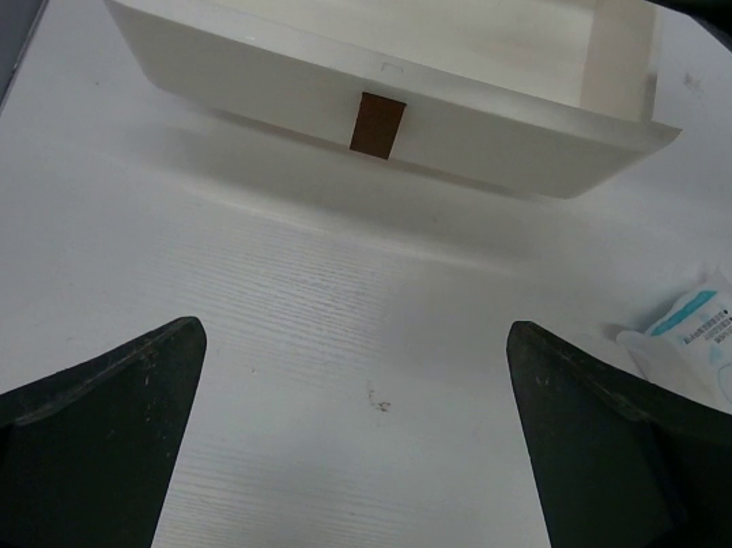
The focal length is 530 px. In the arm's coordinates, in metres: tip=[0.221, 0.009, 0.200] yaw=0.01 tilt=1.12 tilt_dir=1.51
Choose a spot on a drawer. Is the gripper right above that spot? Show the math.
Drawer: pixel (519, 61)
Where the gripper would land: (320, 363)
Error right in the picture ≈ 0.104 m
Error up in the picture ≈ 0.170 m
Picture right, in the arm's axes = (cos(yaw), sin(yaw)) = (cos(0.01), sin(0.01)) = (1.000, 0.010)
Picture up, in the arm's axes = (-sin(yaw), cos(yaw)) = (-0.010, 1.000)
Move = error right × picture right + error up × picture up = 0.104 × (1.000, 0.010) + 0.170 × (-0.010, 1.000) = (0.102, 0.171) m
New position = tip + move = (0.221, 0.009) + (0.102, 0.171) = (0.323, 0.180) m
Distance to move = √(0.102² + 0.171²) = 0.199 m
Lined up (within 0.02 m)? 0.199 ≥ 0.02, so no
